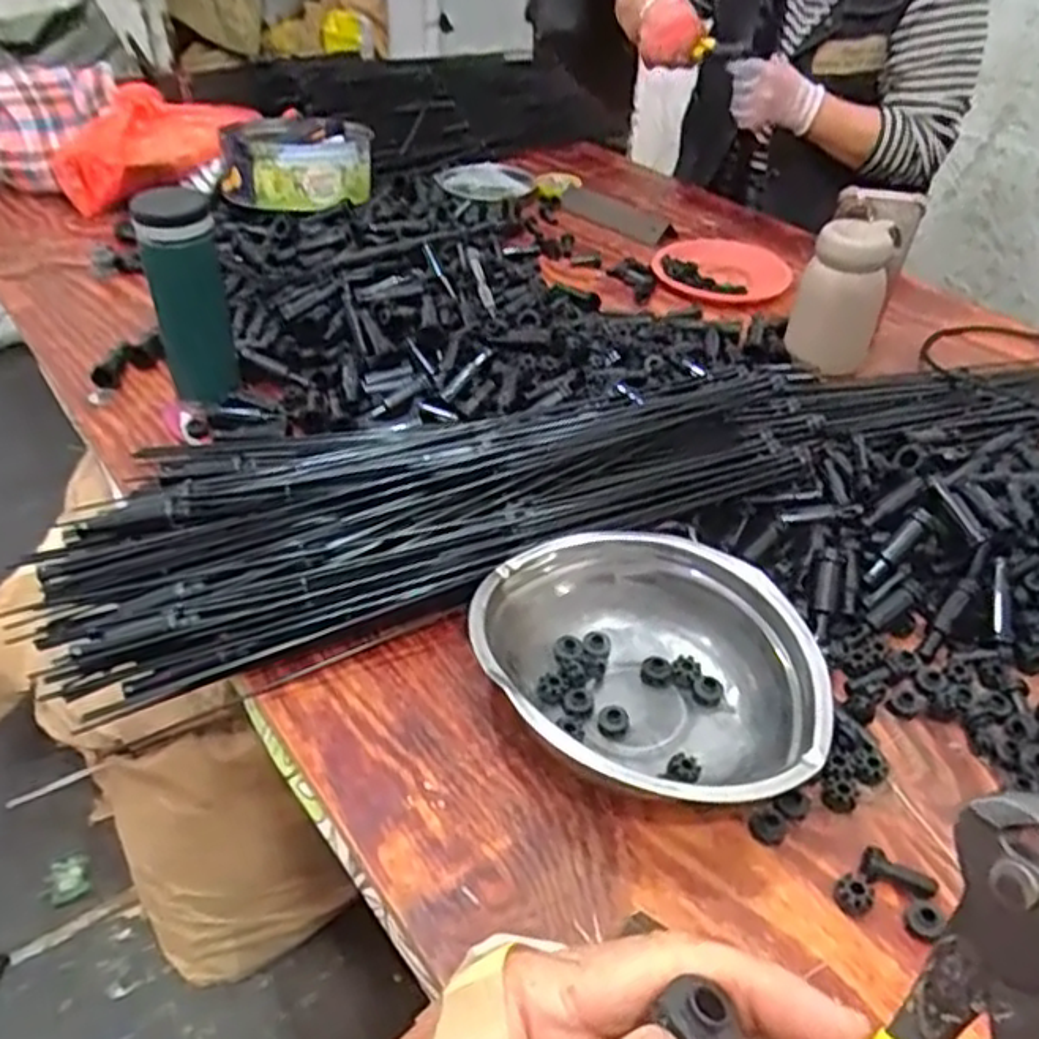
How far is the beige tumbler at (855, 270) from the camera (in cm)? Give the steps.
Edge pixels: (892, 190), (819, 373)
Real span ≈ 19.4 cm
Span in the image = √((892 − 819)² + (373 − 190)²) = 197 px
Focal length ≈ 900 px
Depth = focal length × real span ÷ span in the image = 900 × 19.4 ÷ 197 = 88.6 cm
